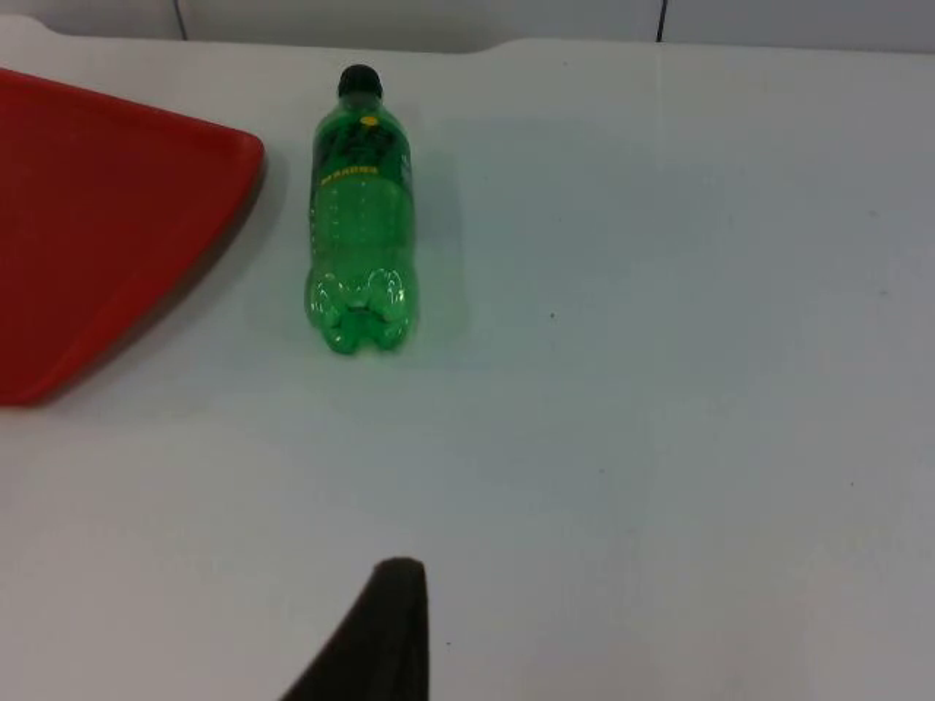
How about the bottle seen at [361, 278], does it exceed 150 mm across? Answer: No.
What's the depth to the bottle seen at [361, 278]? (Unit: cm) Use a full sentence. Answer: The z-distance from the camera to the bottle seen at [361, 278] is 48 cm.
